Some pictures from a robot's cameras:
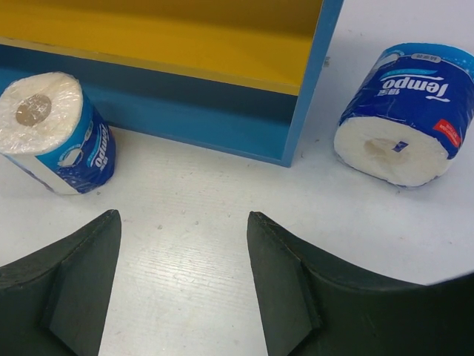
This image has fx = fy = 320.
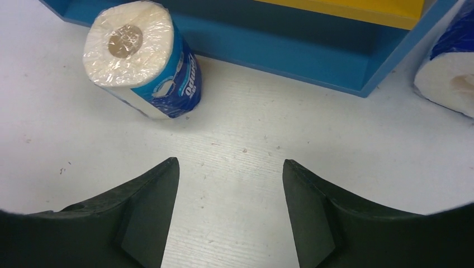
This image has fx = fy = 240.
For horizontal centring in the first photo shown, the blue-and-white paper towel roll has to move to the left.
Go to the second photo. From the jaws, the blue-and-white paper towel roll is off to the left as seen in the photo.
